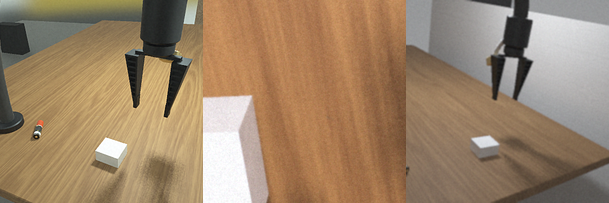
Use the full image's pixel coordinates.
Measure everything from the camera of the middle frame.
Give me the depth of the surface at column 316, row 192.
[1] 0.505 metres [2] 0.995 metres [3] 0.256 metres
[3] 0.256 metres
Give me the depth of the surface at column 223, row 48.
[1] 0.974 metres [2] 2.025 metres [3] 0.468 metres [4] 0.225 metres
[4] 0.225 metres
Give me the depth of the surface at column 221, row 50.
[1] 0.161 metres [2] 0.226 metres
[2] 0.226 metres
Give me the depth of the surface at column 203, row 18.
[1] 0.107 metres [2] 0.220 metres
[2] 0.220 metres
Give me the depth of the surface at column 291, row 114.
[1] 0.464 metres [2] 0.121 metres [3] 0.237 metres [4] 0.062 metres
[3] 0.237 metres
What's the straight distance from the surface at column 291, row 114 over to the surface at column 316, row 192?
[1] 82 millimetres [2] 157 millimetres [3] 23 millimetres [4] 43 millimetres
[4] 43 millimetres
